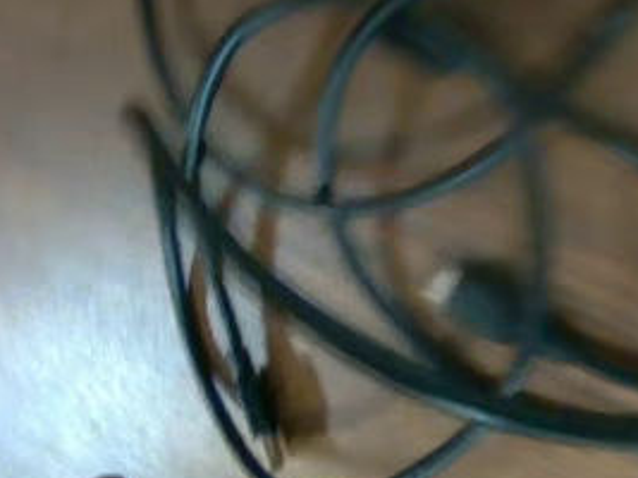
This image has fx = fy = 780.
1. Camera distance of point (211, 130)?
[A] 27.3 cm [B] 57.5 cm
A
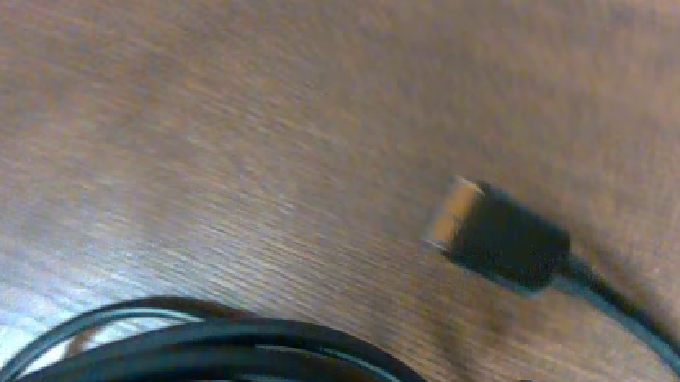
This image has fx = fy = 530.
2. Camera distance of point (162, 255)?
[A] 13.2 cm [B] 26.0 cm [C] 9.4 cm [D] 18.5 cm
D
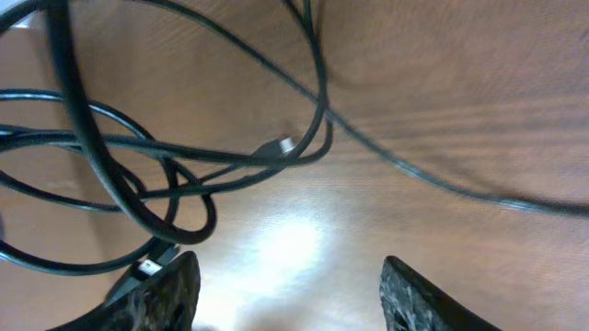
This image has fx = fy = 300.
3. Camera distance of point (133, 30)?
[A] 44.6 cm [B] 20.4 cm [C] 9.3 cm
A
